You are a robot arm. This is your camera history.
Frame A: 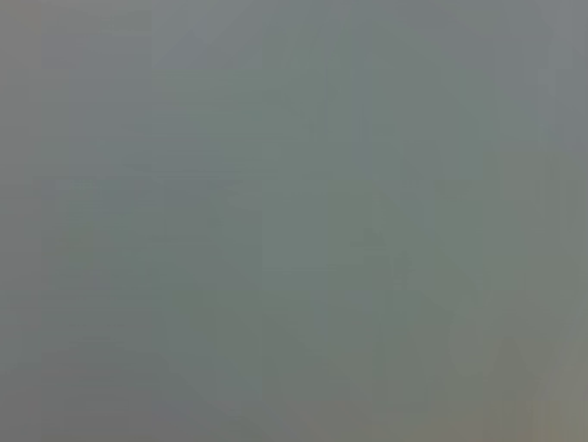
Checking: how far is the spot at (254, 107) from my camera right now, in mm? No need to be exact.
344 millimetres
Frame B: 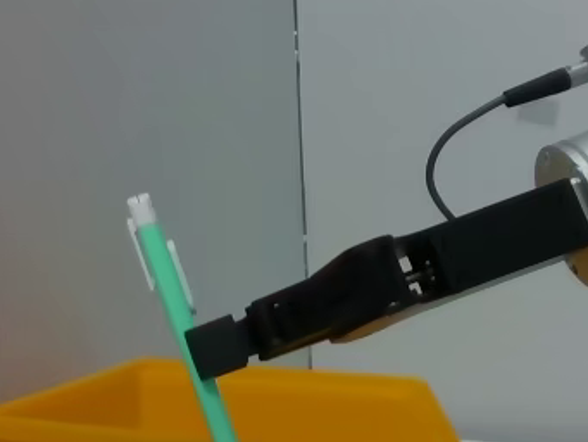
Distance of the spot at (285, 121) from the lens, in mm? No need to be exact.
898 millimetres
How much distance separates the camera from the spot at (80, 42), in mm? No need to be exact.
638 millimetres
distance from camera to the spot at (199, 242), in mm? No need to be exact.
760 millimetres
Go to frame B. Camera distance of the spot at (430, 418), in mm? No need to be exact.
533 millimetres
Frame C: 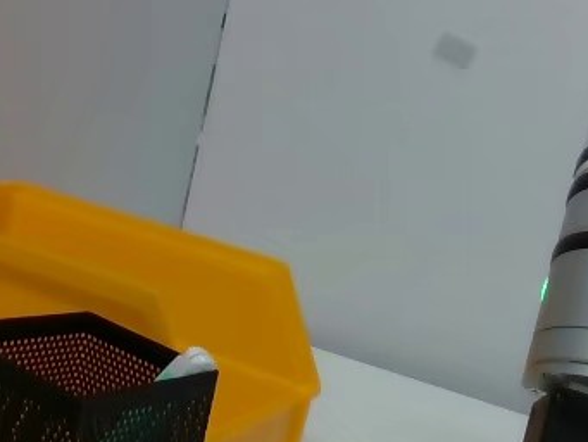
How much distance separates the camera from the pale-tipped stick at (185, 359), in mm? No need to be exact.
368 millimetres
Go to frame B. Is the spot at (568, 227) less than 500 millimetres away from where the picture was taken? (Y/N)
Y
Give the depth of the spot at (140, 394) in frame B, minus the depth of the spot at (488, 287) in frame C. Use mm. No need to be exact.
-247 millimetres
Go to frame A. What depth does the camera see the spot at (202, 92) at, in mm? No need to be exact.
333 millimetres
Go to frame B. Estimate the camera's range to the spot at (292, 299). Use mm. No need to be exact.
357 millimetres
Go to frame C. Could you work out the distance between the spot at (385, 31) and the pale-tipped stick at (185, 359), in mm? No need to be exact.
556 millimetres
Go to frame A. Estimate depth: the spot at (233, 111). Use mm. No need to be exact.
340 millimetres
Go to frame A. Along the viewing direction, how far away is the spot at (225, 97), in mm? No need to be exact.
337 millimetres
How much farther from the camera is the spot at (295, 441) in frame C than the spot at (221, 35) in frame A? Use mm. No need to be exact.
213 millimetres
